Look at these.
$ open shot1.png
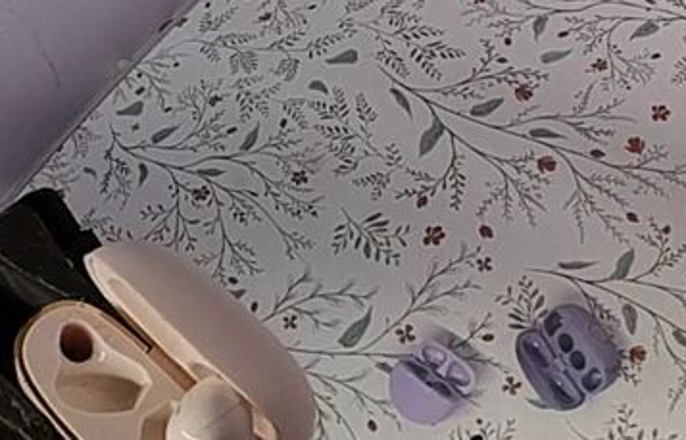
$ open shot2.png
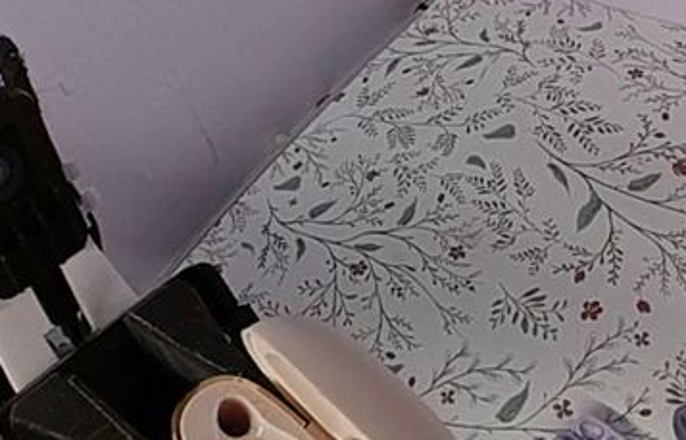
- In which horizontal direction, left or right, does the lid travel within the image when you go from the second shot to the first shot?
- Left.
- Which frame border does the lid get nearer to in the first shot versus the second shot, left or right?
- Left.
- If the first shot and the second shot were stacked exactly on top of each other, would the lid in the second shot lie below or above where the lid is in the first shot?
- Below.
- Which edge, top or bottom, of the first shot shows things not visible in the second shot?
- Bottom.
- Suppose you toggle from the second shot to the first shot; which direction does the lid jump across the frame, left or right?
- Left.
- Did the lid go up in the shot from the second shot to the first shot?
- Yes.
